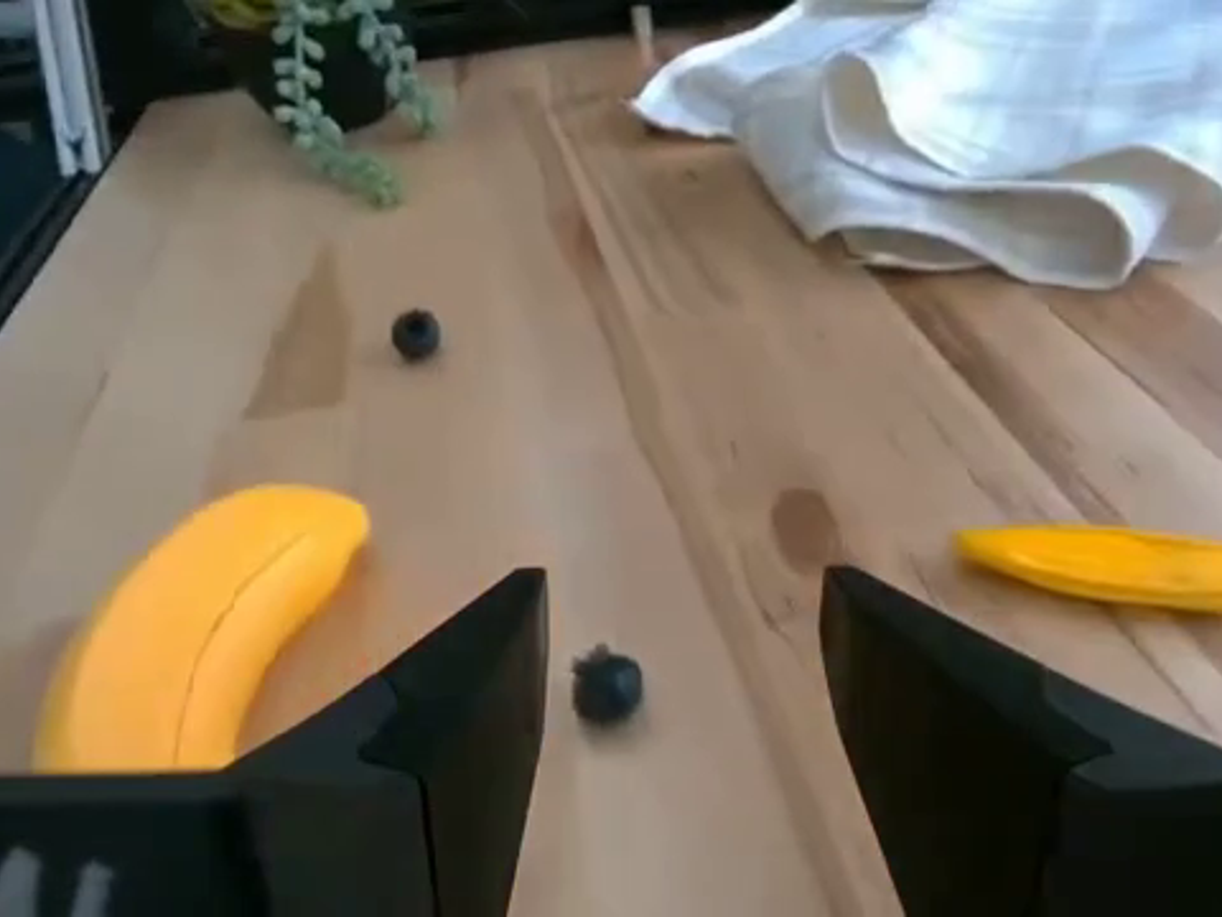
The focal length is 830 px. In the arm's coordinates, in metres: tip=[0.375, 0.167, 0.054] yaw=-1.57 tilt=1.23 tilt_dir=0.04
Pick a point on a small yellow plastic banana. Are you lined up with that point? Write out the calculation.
Small yellow plastic banana: pixel (174, 650)
Where the gripper would land if it went straight down: (713, 824)
Gap right in the picture ~ -0.098 m
Gap up in the picture ~ 0.022 m
Picture right, in the arm's axes = (cos(yaw), sin(yaw)) = (cos(-1.57), sin(-1.57)) = (0.001, -1.000)
Picture up, in the arm's axes = (-sin(yaw), cos(yaw)) = (1.000, 0.001)
Move = gap right * picture right + gap up * picture up = -0.098 * (0.001, -1.000) + 0.022 * (1.000, 0.001) = (0.022, 0.098) m
New position = tip + move = (0.375, 0.167) + (0.022, 0.098) = (0.397, 0.265) m
Length of the move = sqrt(0.022**2 + 0.098**2) = 0.100 m
Lined up (within 0.02 m)? 0.100 >= 0.02, so no
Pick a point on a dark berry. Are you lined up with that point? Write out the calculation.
Dark berry: pixel (609, 683)
Where the gripper would land if it went straight down: (713, 824)
Gap right in the picture ~ -0.019 m
Gap up in the picture ~ 0.025 m
Picture right, in the arm's axes = (cos(yaw), sin(yaw)) = (cos(-1.57), sin(-1.57)) = (0.001, -1.000)
Picture up, in the arm's axes = (-sin(yaw), cos(yaw)) = (1.000, 0.001)
Move = gap right * picture right + gap up * picture up = -0.019 * (0.001, -1.000) + 0.025 * (1.000, 0.001) = (0.025, 0.019) m
New position = tip + move = (0.375, 0.167) + (0.025, 0.019) = (0.400, 0.186) m
Length of the move = sqrt(0.025**2 + 0.019**2) = 0.031 m
Lined up (within 0.02 m)? 0.031 >= 0.02, so no
